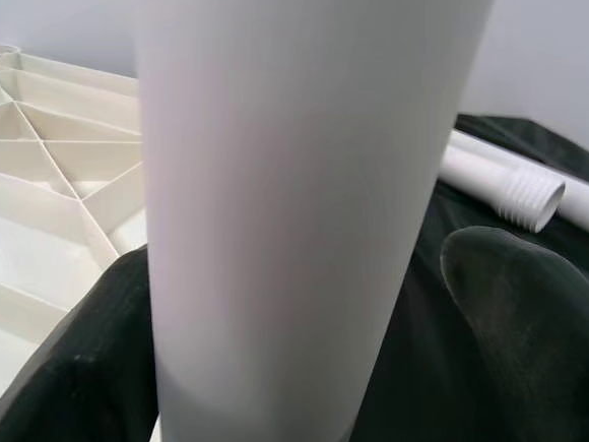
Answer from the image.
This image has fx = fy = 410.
Can you tell if the point at [315, 349] is closer to the camera than the point at [13, 337]?
Answer: Yes
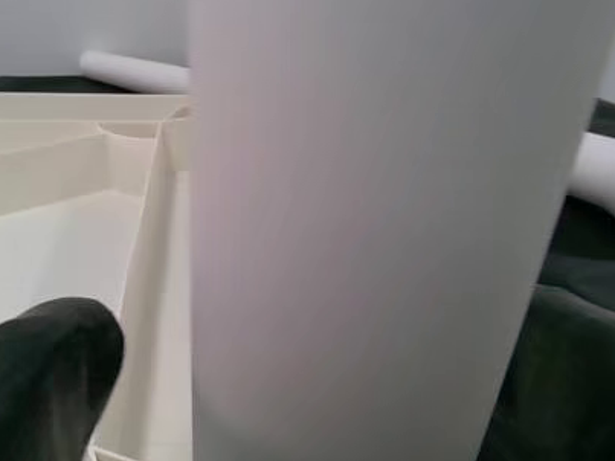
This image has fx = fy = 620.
Can you tell if the point at [150, 64] is closer to the camera than the point at [502, 359]?
Answer: No
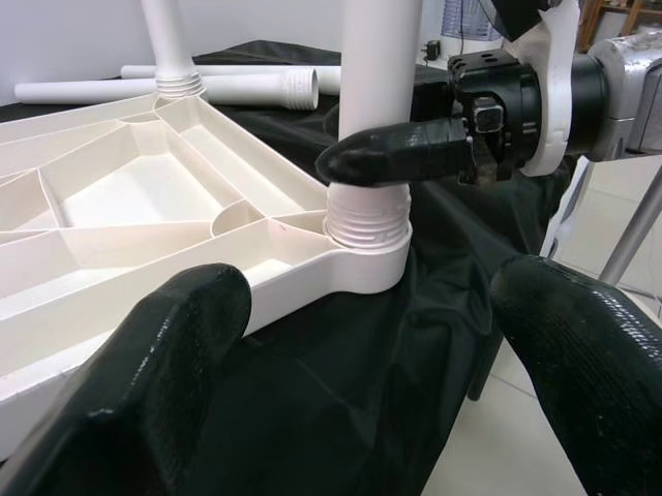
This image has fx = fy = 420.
Can you tell if the point at [582, 364] is closer to the camera than the point at [76, 141]?
Answer: Yes
